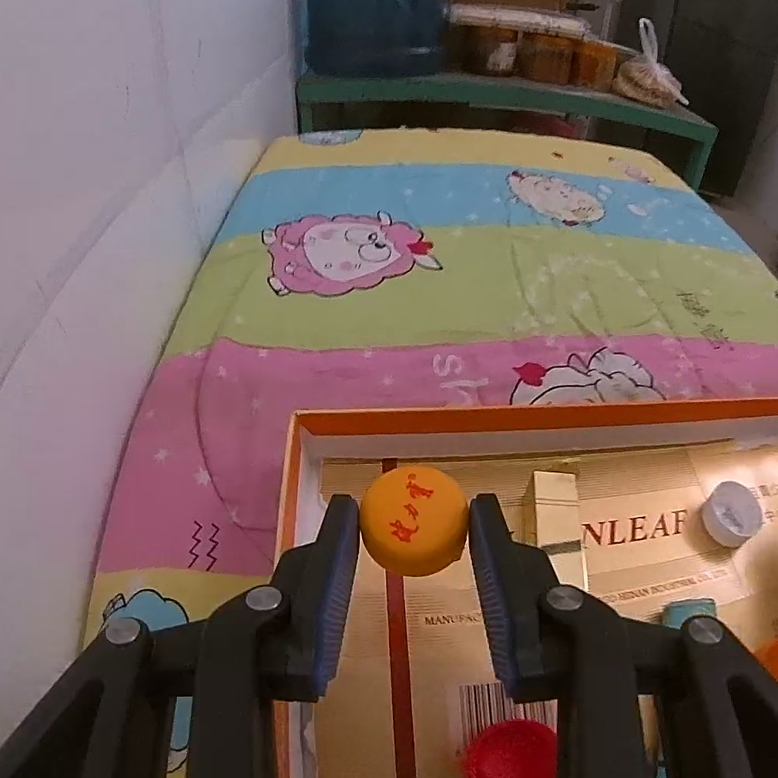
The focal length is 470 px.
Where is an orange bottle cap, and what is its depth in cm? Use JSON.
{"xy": [414, 521], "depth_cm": 11.8}
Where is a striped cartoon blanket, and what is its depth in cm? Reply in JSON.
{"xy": [483, 279], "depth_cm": 29.8}
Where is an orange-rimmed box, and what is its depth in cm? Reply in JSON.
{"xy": [564, 411], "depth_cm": 18.7}
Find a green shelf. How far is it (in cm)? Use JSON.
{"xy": [498, 94], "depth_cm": 69.2}
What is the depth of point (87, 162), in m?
0.17
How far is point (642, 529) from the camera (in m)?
0.18
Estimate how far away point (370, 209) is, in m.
0.36
